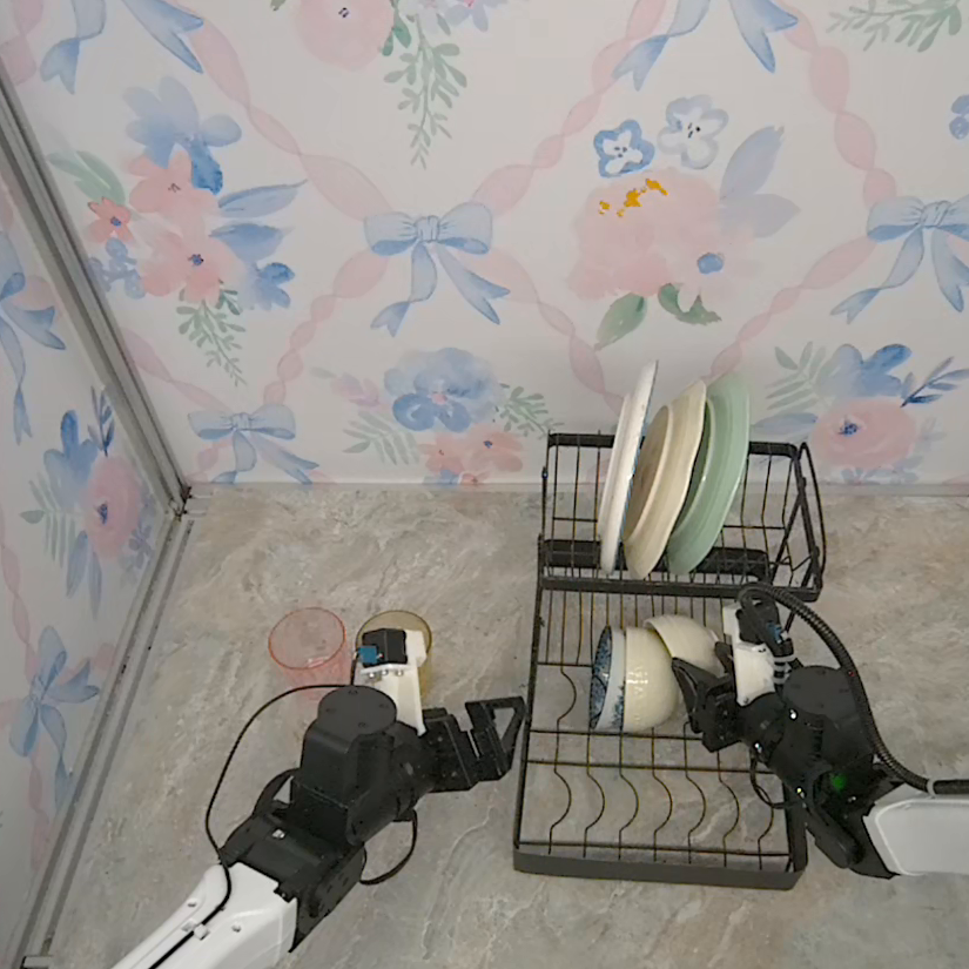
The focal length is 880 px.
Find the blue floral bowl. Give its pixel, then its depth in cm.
(606, 694), 90.6 cm
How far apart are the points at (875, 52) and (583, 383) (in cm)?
47.0
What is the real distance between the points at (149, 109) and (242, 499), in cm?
50.0
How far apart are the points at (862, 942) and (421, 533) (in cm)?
71.4
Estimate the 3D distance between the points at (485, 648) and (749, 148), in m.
0.623
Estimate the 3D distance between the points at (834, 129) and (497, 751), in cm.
71.3
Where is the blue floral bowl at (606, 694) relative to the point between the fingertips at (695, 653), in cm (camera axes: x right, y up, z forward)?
-9.4, -4.2, -0.9
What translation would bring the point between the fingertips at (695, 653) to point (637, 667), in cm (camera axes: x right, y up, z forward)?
-6.2, -1.4, -1.2
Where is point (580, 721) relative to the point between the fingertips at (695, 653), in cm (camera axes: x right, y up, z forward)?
-11.7, -8.3, 7.3
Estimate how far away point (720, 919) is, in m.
0.863
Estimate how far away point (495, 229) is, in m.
0.980
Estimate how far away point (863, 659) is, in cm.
105.6
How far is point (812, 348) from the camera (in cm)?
110.0
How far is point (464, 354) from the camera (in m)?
1.103
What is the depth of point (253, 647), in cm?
105.6
